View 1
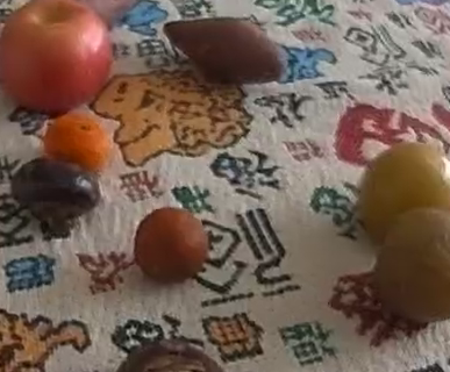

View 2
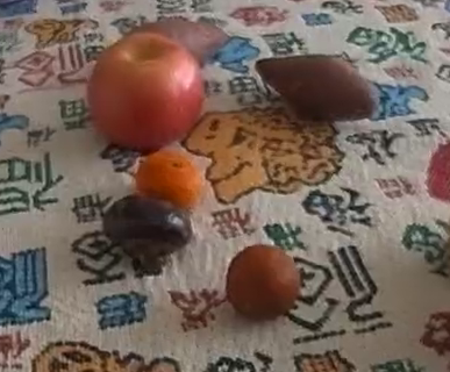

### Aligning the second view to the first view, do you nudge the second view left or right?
left

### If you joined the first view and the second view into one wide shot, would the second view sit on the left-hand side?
yes

